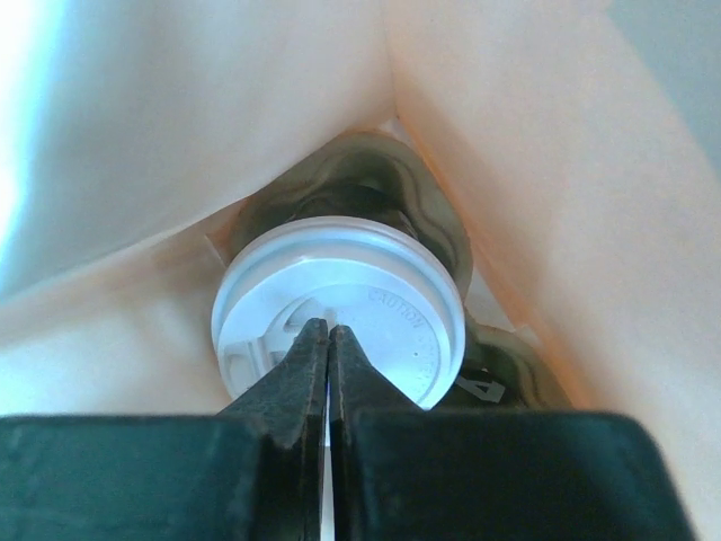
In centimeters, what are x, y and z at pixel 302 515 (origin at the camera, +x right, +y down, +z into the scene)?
(-0.7, 3.1, 6.1)

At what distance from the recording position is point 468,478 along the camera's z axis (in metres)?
0.032

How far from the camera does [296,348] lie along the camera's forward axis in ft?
0.392

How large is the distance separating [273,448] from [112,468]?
0.013 m

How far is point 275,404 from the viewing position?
0.277 feet

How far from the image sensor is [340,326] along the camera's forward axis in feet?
0.466

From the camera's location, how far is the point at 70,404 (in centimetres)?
22.2

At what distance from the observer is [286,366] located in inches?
4.17

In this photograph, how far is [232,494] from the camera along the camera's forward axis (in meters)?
0.032

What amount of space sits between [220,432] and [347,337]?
9.8cm

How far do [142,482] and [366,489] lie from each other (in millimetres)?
15

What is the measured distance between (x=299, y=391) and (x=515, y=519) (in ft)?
0.215

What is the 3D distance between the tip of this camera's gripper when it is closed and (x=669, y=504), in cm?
12.1

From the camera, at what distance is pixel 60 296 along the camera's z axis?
0.729 ft

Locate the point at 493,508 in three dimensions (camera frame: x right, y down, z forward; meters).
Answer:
(0.008, 0.015, 0.031)

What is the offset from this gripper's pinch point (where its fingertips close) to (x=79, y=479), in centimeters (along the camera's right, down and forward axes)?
(-0.8, -0.6, -11.8)

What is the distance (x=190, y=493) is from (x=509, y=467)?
21mm

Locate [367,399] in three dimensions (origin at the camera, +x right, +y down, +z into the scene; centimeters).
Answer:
(0.1, 2.3, 8.8)

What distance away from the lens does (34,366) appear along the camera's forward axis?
0.714 ft
